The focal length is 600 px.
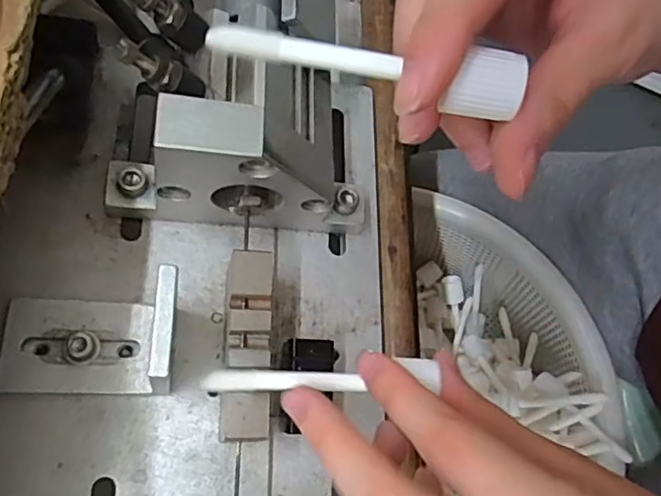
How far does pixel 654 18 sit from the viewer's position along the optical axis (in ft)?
0.560

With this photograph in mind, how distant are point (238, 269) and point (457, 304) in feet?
1.102

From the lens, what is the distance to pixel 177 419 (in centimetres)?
23.8

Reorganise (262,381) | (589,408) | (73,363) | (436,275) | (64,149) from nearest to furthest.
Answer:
1. (262,381)
2. (73,363)
3. (64,149)
4. (589,408)
5. (436,275)

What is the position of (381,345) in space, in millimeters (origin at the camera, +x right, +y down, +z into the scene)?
(23, 44, 267)

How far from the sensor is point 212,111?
207 millimetres

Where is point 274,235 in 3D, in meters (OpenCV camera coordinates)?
(-0.025, -0.006, 0.272)

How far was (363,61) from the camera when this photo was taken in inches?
6.18

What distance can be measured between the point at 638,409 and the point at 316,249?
36.8 cm

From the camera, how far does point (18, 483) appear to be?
219mm

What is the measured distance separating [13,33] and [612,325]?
0.411 m

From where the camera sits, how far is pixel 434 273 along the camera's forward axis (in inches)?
21.29

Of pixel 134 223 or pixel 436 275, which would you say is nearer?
pixel 134 223

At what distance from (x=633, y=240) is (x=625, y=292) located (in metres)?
0.038

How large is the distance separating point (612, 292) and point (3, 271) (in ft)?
1.258

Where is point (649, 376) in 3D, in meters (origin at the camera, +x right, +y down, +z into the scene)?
(0.222, 0.089, 0.405)

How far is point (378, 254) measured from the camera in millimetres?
282

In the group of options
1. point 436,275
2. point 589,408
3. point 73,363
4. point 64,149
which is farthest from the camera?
point 436,275

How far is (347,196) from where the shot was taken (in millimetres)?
268

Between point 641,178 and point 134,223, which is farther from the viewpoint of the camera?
point 641,178

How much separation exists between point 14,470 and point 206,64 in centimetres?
16.2

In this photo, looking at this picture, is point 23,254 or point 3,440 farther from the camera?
point 23,254

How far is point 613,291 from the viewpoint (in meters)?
0.426
